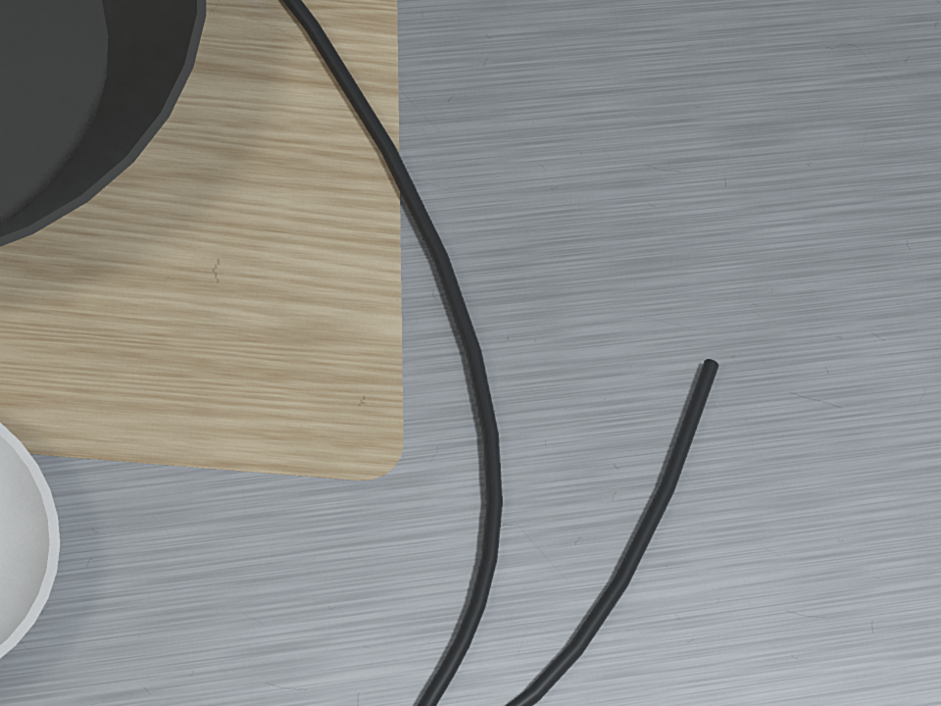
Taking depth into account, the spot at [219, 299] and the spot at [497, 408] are 9.4 cm apart.
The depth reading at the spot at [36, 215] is 101.2 cm.
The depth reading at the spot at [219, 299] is 104.6 cm.
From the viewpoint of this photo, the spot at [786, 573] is 103.8 cm away.
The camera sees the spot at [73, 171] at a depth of 104.5 cm.
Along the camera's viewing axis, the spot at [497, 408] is 104.7 cm out.
